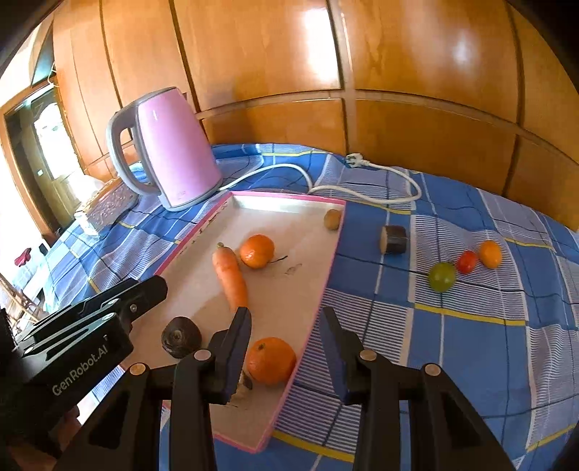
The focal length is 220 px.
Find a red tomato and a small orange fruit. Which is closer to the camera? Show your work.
Red tomato: pixel (467, 260), depth ≈ 19.5 cm
Small orange fruit: pixel (256, 252), depth ≈ 23.8 cm
Depths: 19.5 < 23.8
Answer: red tomato
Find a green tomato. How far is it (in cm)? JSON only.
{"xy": [443, 274], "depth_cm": 18.6}
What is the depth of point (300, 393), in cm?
15.3
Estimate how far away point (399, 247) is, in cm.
23.0
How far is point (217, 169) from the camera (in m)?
0.427
